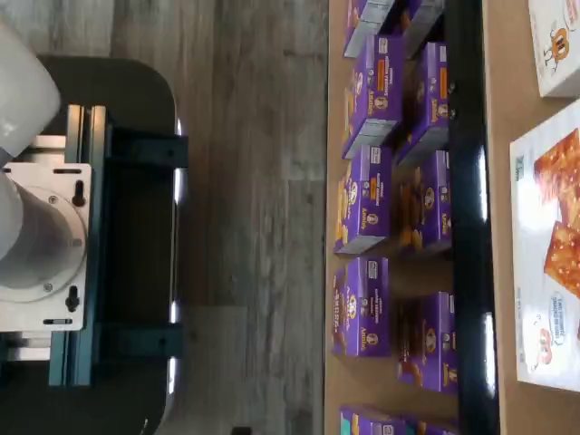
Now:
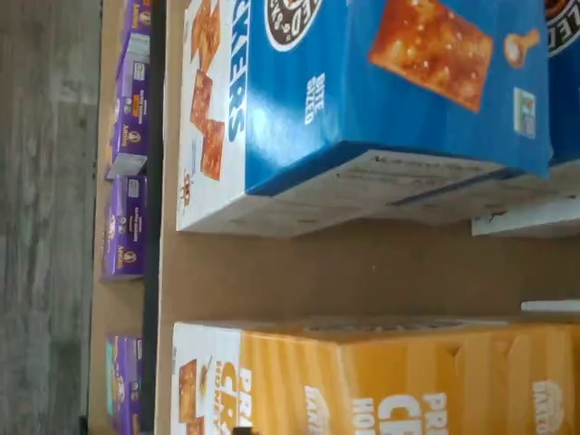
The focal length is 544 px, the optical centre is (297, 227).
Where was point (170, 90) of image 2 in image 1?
[500, 228]
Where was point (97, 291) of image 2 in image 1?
[329, 362]
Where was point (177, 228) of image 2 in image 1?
[518, 379]
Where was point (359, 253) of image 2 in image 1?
out of view
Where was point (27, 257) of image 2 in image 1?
[265, 326]
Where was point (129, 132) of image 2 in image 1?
[367, 215]
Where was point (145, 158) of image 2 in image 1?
[382, 239]
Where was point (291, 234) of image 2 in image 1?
out of view
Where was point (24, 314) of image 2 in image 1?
[263, 381]
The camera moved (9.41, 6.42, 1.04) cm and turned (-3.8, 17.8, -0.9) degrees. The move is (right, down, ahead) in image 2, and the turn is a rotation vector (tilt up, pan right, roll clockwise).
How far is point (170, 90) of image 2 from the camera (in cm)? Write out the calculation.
In image 1: (500, 228)
Lens distortion: small
Without the rotation = (500, 228) rotated by (3.8, -17.8, 0.9) degrees = (323, 194)
Disparity in x = 323 - 170 = 153 px
Pixels from centre = 323 - 297 = 26 px
Depth = (focal length * move right - pixels from centre * move ahead) / disparity = (544 * 9.41 - 26 * 1.04) / 153 = (5119.04 - 27.04) / 153 = 5092 / 153 = 33.3 cm
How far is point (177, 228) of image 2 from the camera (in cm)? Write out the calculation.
In image 1: (518, 379)
Lens distortion: small
Without the rotation = (518, 379) rotated by (3.8, -17.8, 0.9) degrees = (334, 333)
Disparity in x = 334 - 177 = 157 px
Pixels from centre = 334 - 297 = 37 px
Depth = (focal length * move right - pixels from centre * move ahead) / disparity = (544 * 9.41 - 37 * 1.04) / 157 = (5119.04 - 38.48) / 157 = 5080.56 / 157 = 32.4 cm
